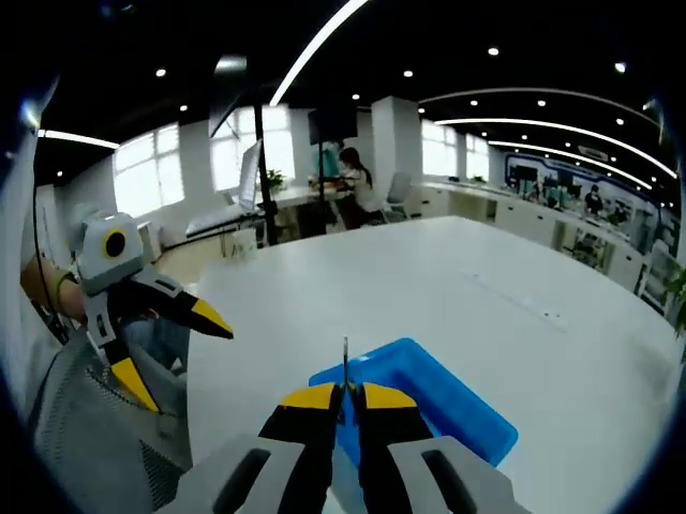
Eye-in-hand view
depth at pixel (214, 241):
3.47 m
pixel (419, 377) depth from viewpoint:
0.22 m
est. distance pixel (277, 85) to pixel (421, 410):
4.32 m
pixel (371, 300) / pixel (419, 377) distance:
0.20 m
